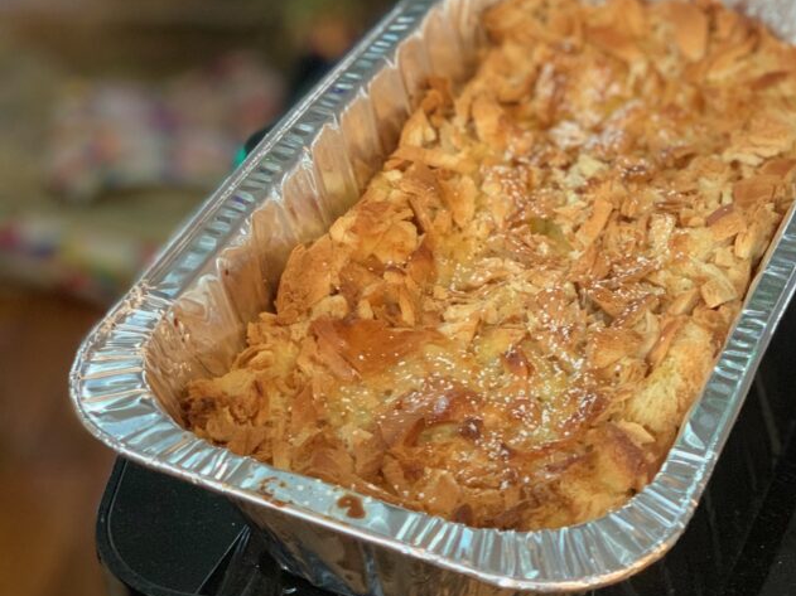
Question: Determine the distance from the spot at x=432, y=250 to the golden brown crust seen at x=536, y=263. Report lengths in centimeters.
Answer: roughly 2.5 centimetres

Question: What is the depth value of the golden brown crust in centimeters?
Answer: roughly 49.8 centimetres

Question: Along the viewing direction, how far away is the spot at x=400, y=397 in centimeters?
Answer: roughly 45.6 centimetres

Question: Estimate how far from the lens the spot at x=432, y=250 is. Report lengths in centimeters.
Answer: roughly 50.0 centimetres

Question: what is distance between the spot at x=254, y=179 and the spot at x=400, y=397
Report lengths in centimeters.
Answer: roughly 6.8 centimetres

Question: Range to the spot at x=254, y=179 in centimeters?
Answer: roughly 49.1 centimetres

